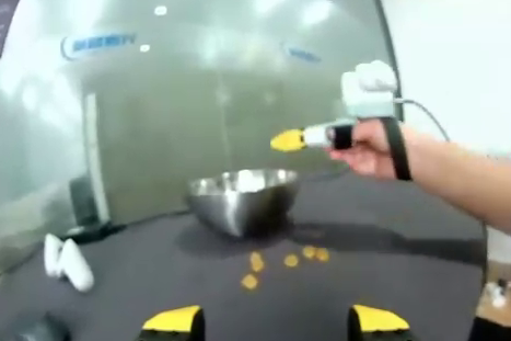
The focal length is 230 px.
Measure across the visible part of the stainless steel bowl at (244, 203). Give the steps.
Actual size ≈ 15.8 cm
Opposite edges: (190, 207), (293, 200)
Size in the image = sqrt((293 - 190)^2 + (207 - 200)^2) = 103 px
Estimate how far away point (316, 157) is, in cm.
96.8
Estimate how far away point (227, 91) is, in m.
0.697
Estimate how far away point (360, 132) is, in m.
0.264
